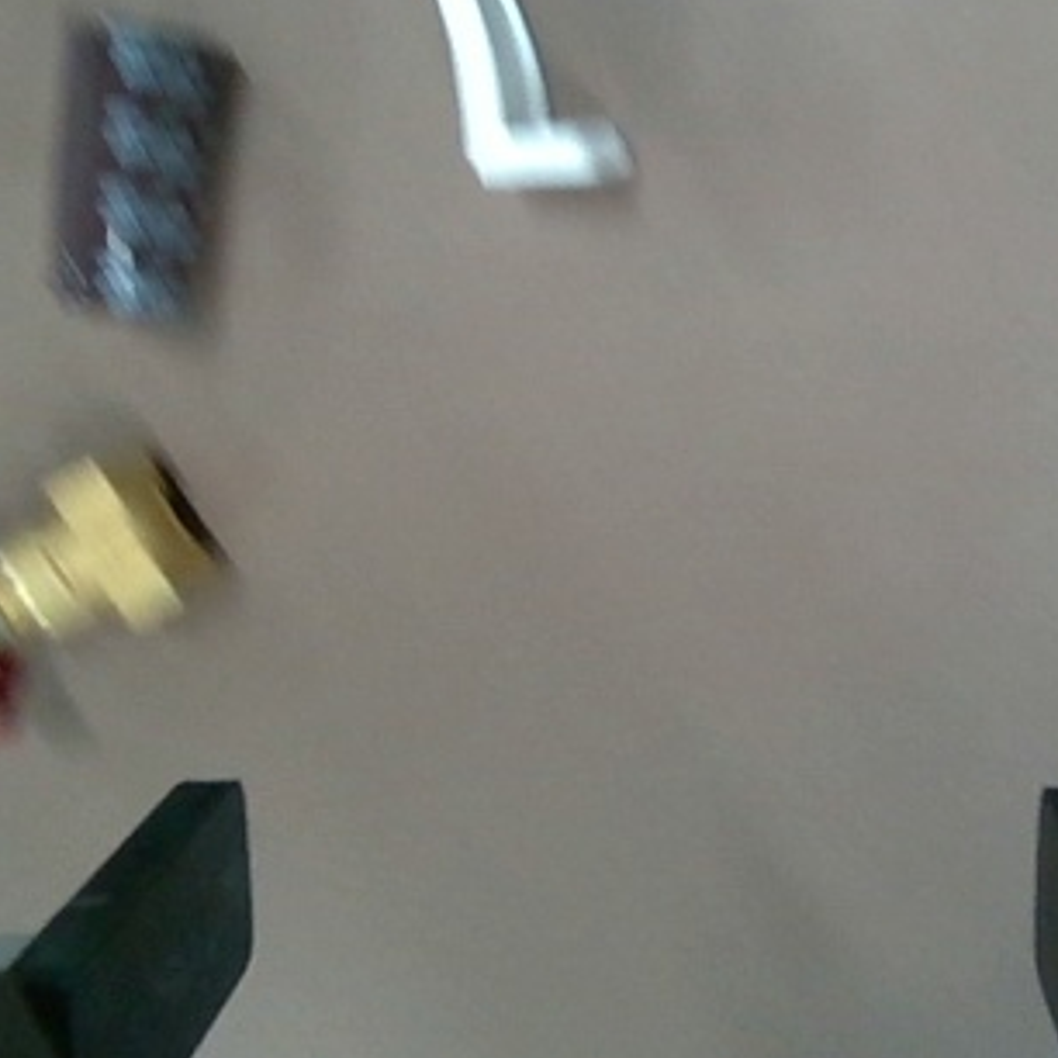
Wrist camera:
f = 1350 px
> Which way must the camera pan, right or left, for the small dark capacitor at column 146, row 164 to arrive at the middle of the frame?
left
> To slip past the small dark capacitor at column 146, row 164 without contact, should the gripper travel along the right or left part of the frame?
right
